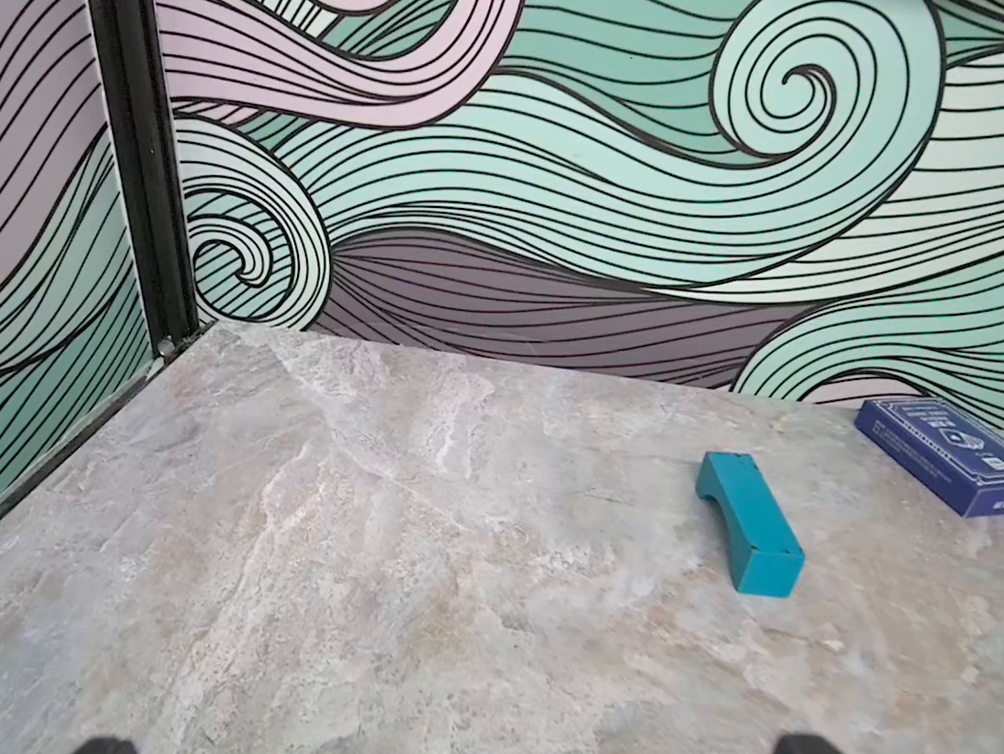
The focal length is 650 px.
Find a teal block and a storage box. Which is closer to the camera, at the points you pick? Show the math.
Teal block: at (765, 550), depth ~ 29.4 cm
Storage box: at (985, 477), depth ~ 35.9 cm
Compare the depths: 29.4 < 35.9
Closer to the camera: teal block
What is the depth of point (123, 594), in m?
0.286
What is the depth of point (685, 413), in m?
0.432
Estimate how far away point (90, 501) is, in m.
0.335
